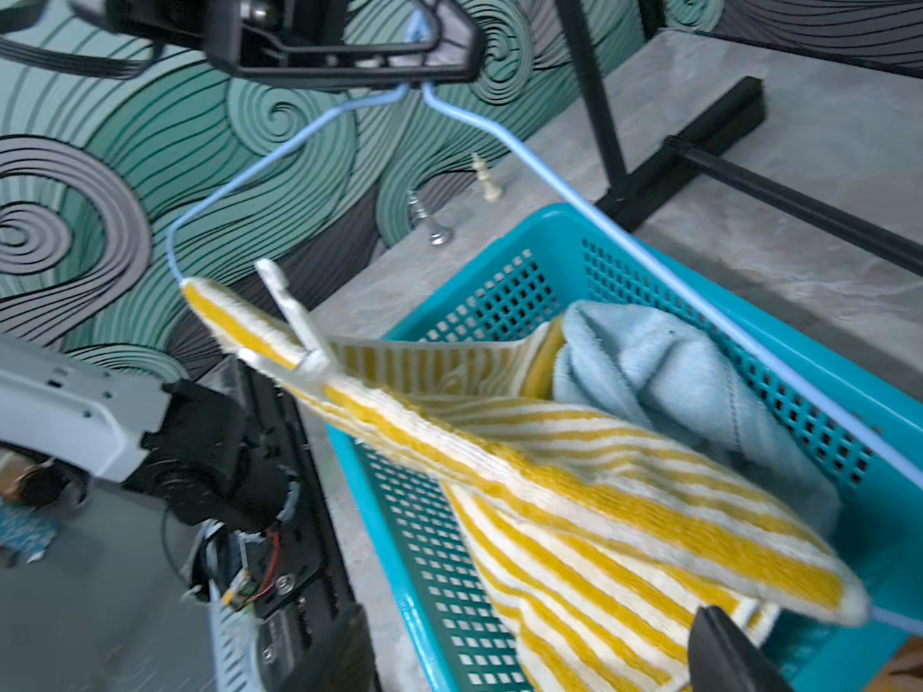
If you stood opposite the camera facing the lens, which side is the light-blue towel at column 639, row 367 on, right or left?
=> left
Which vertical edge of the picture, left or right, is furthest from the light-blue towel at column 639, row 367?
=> left
